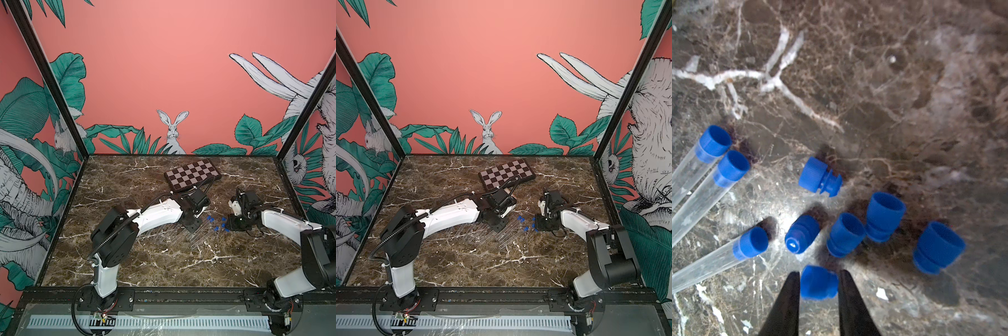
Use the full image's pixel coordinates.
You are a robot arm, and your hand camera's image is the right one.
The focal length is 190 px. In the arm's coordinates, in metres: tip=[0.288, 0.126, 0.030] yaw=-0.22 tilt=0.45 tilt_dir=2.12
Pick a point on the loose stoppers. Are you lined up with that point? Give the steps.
Loose stoppers: at (844, 234)
Where the gripper would land: (823, 267)
Error right in the image ≈ 0.012 m
Error up in the image ≈ 0.022 m
Image right, in the arm's axes = (cos(yaw), sin(yaw)) = (cos(-0.22), sin(-0.22)) = (0.976, -0.218)
Image up, in the arm's axes = (-sin(yaw), cos(yaw)) = (0.218, 0.976)
Move = error right × image right + error up × image up = 0.012 × (0.976, -0.218) + 0.022 × (0.218, 0.976) = (0.017, 0.019) m
New position = tip + move = (0.288, 0.126) + (0.017, 0.019) = (0.305, 0.145) m
Length of the move = √(0.017² + 0.019²) = 0.025 m
Lined up (within 0.02 m)? 0.025 ≥ 0.02, so no
